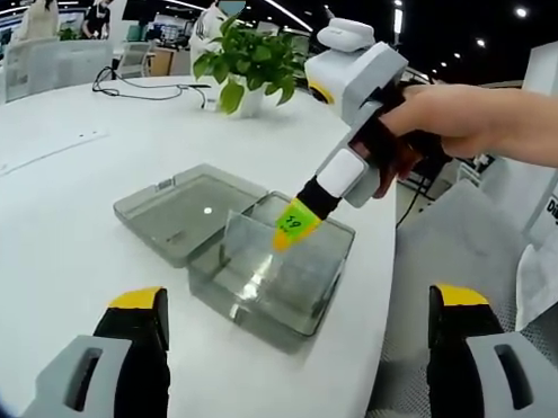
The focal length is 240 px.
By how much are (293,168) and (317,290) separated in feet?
0.954

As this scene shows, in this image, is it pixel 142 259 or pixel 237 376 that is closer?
pixel 237 376

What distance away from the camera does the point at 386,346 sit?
210 mm

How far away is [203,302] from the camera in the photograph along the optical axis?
0.646ft

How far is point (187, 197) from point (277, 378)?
21.9cm

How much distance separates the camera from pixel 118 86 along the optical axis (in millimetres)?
684

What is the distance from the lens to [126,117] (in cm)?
47.0

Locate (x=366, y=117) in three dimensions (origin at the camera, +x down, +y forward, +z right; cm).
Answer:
(-5.9, 13.9, 5.7)

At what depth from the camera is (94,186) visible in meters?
0.261

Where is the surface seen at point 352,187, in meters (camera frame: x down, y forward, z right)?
(-0.014, 0.150, 0.048)

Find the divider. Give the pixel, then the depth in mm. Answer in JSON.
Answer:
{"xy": [237, 238], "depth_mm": 214}

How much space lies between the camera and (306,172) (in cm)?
47.9

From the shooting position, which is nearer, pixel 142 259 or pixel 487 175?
pixel 142 259

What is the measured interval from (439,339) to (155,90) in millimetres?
970

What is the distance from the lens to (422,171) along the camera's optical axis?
103.06 inches

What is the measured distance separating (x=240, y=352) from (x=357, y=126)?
0.637 feet

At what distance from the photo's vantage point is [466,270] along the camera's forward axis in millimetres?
206

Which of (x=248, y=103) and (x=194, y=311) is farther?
(x=248, y=103)
